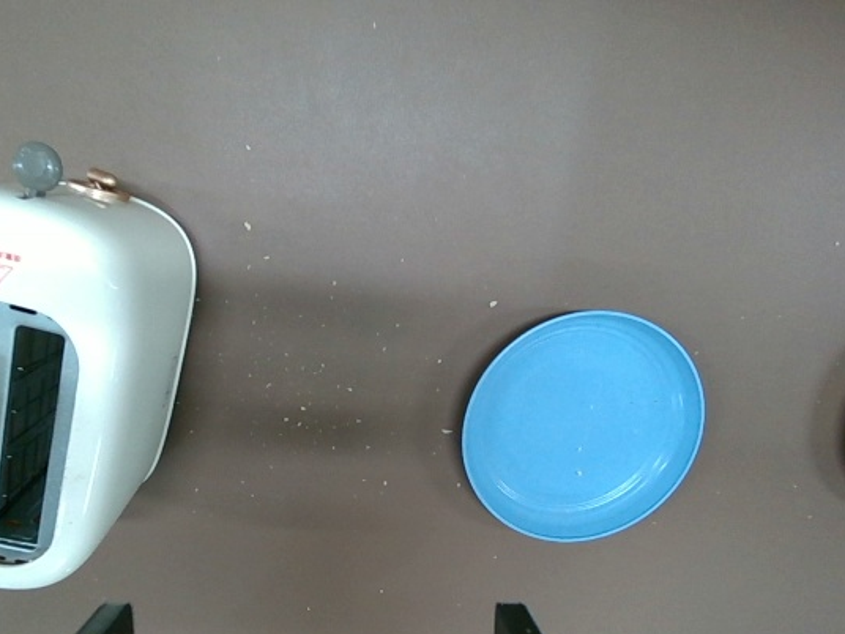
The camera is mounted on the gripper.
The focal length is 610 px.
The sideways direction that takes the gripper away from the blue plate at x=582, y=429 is left.
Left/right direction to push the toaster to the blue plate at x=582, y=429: right.
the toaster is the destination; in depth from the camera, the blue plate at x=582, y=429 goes closer
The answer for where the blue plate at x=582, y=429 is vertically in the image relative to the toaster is down.
